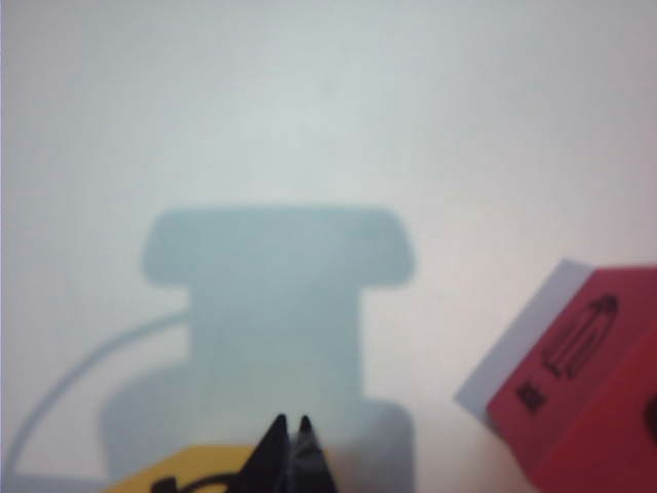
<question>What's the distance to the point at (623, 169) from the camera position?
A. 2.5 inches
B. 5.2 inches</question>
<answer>B</answer>
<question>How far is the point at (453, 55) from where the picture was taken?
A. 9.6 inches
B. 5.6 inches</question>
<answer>B</answer>
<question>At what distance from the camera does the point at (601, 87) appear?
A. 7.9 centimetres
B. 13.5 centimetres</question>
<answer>B</answer>
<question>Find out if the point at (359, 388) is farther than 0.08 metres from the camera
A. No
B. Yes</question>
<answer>B</answer>
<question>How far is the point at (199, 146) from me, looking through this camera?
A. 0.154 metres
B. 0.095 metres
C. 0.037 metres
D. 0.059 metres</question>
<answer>A</answer>
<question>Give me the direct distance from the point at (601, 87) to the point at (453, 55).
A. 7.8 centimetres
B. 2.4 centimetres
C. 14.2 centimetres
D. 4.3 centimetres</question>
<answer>D</answer>
